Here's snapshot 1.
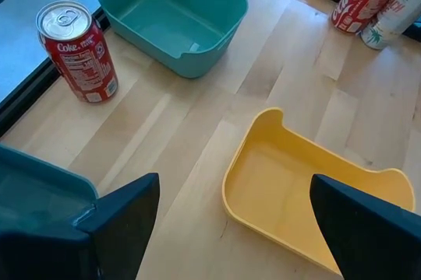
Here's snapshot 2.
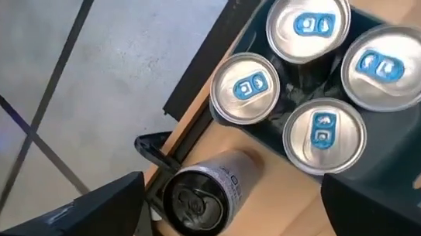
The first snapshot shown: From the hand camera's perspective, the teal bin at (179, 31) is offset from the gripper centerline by 3.5 in up.
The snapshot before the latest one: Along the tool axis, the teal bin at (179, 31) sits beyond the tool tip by 14.6 in.
